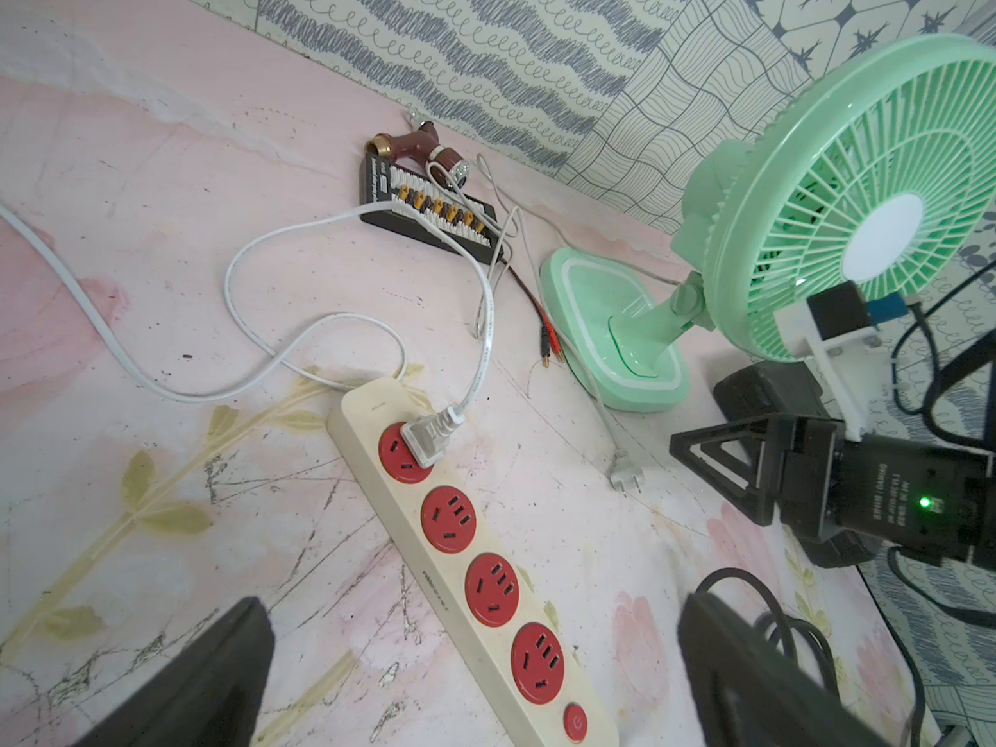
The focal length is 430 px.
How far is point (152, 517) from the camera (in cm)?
20.9
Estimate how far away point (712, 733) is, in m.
0.085
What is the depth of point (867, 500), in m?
0.247
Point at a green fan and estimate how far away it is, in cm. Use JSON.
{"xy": [859, 194], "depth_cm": 27.4}
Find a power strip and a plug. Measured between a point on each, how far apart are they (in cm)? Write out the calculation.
Power strip: pixel (551, 712), depth ≈ 23.9 cm
Plug: pixel (428, 434), depth ≈ 25.0 cm
Offset across the image ≈ 15.9 cm
Depth offset = 25.0 - 23.9 = 1.1 cm
Total distance = √(offset across the image² + depth offset²) = √(15.9² + 1.1²) = 15.9 cm
